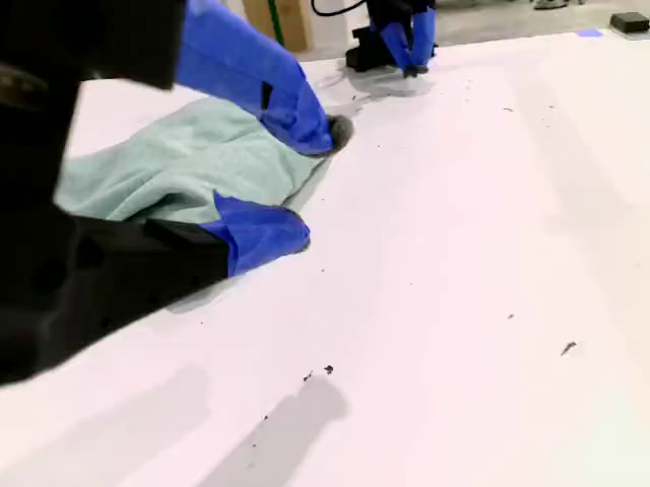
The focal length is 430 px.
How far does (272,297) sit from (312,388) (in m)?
0.049

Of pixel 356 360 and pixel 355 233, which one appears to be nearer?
pixel 356 360

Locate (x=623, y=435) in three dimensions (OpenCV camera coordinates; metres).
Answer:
(0.066, 0.053, 0.108)

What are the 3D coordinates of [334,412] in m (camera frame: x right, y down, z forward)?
(-0.004, 0.055, 0.123)

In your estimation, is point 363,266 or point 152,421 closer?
point 152,421

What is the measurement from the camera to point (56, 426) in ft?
0.434

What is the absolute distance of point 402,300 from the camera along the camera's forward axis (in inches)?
6.26

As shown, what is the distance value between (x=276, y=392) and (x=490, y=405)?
2.39 inches

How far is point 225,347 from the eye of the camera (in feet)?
0.494

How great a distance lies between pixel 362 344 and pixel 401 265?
1.78 inches

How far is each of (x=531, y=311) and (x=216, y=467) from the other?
4.19 inches

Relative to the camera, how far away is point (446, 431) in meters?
0.115

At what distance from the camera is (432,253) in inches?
7.13

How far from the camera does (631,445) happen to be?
0.348ft

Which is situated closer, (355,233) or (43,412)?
(43,412)

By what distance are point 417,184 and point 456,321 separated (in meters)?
0.108

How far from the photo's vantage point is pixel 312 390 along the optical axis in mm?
131

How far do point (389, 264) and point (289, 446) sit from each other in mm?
84

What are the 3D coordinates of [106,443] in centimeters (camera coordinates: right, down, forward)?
(-6.7, 6.4, 12.5)

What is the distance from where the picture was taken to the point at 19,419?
0.136 metres

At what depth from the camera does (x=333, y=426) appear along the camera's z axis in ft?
0.393
